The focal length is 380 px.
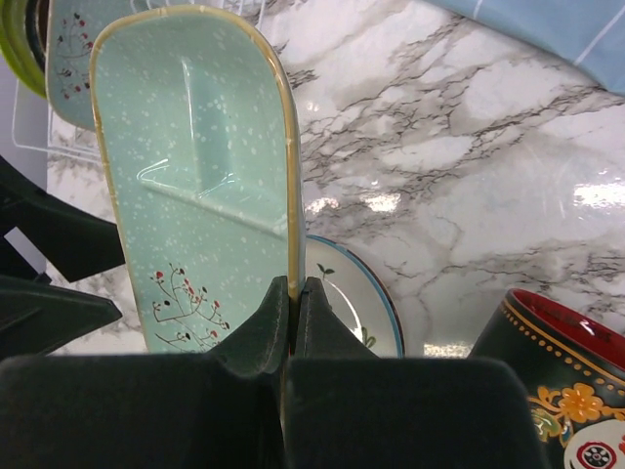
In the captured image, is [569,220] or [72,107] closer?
[569,220]

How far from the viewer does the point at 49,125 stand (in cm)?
65.8

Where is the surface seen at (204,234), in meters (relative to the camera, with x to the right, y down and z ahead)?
(-0.054, -0.001, 0.186)

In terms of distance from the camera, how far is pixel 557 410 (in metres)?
0.180

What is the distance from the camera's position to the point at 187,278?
21.1 centimetres

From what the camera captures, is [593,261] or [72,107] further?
[72,107]

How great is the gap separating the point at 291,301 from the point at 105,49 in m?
0.131

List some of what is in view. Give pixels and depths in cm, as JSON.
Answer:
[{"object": "watermelon plate", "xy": [359, 293], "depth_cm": 31.8}, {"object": "dish rack", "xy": [29, 133], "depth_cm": 66.5}, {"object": "mint-green plate", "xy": [195, 195], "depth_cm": 17.5}, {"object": "mug", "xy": [566, 391], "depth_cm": 17.9}]

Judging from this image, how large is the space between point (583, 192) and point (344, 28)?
0.247 m

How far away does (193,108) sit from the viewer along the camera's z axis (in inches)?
6.40

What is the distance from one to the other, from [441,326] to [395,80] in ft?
0.693

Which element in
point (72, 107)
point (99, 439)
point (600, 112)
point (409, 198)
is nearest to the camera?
point (99, 439)

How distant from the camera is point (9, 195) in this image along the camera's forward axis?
23.7cm

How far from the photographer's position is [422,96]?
0.318m

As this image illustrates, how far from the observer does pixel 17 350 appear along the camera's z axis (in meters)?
0.203

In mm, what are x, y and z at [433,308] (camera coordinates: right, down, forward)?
(96, 58, 312)

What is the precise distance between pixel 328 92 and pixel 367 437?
36.9 centimetres

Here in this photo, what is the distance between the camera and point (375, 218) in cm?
33.9
